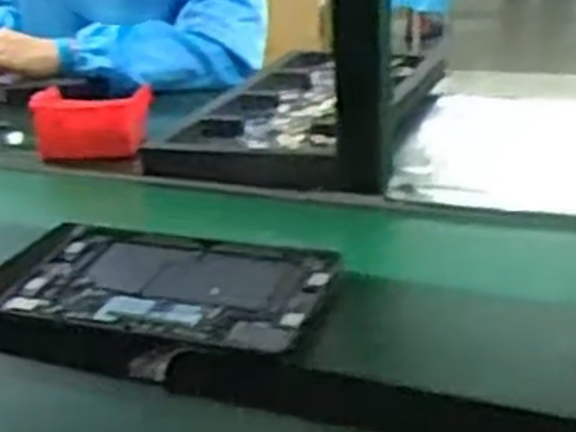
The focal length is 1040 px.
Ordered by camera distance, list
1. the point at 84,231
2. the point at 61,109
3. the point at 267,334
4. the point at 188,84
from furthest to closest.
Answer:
1. the point at 188,84
2. the point at 61,109
3. the point at 84,231
4. the point at 267,334

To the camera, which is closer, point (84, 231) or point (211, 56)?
point (84, 231)

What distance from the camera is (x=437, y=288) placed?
3.148ft

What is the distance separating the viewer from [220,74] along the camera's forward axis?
4.393 ft

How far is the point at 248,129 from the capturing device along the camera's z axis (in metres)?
1.135

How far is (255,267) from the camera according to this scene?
0.860 m

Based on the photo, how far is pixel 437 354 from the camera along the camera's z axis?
0.970 m

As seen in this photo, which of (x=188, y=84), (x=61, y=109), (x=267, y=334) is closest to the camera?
(x=267, y=334)

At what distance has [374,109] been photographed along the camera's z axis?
94.5 centimetres

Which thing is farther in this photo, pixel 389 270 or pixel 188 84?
pixel 188 84

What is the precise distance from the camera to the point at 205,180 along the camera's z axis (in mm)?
1081

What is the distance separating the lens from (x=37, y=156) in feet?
3.786

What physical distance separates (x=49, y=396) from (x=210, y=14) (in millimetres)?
717

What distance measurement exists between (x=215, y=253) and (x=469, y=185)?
100.4cm

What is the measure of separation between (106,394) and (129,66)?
2.030ft

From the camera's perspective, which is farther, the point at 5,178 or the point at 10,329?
the point at 5,178

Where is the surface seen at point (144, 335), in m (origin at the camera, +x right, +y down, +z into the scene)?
(-0.106, 0.089, 0.769)

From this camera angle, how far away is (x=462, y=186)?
1.818 meters

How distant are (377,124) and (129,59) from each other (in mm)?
439

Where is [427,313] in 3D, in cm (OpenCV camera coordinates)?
(12.5, 8.9, 96.2)

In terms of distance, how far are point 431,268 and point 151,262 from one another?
0.253 m

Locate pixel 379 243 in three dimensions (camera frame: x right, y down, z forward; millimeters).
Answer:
(80, 25, 938)

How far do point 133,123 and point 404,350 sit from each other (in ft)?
1.243
